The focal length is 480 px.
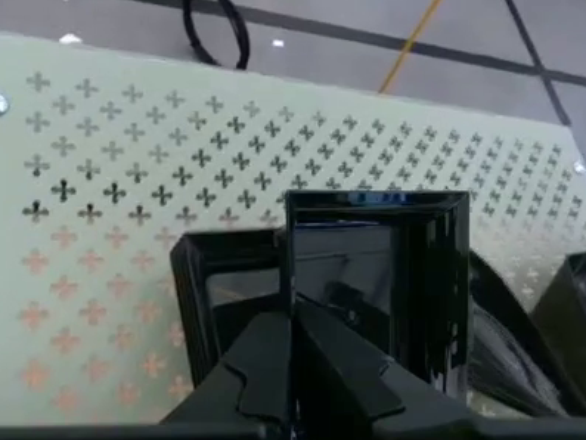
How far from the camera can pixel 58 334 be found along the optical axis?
0.126 meters

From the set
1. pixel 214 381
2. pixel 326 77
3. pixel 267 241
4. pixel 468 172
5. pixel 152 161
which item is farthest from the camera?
pixel 326 77

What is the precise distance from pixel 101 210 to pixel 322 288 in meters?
0.074

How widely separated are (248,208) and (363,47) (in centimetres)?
186.9

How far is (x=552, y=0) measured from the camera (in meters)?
2.832

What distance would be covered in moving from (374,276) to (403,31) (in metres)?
2.136

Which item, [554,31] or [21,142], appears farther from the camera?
[554,31]

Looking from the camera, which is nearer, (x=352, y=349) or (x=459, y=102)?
(x=352, y=349)

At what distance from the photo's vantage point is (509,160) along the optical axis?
0.265 m

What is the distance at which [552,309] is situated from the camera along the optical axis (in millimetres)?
196

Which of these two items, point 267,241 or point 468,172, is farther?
point 468,172

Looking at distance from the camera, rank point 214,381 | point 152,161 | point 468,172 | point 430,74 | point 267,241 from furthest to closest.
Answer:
point 430,74, point 468,172, point 152,161, point 267,241, point 214,381

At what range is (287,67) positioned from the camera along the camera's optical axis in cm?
166.1

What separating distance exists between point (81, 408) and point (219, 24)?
5.205ft

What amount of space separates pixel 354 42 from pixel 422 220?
1.891m

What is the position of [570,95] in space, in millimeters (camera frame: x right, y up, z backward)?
(1333, 602, -2486)

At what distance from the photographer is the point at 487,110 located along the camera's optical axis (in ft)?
6.926

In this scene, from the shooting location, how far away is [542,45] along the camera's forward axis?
100.55 inches

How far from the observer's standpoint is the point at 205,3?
153.9 centimetres

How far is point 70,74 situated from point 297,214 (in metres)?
0.099

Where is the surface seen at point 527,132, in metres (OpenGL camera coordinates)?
(0.129, 0.048, -0.282)

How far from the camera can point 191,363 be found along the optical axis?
0.128 metres

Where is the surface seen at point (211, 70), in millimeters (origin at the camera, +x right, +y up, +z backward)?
(-33, 60, -190)
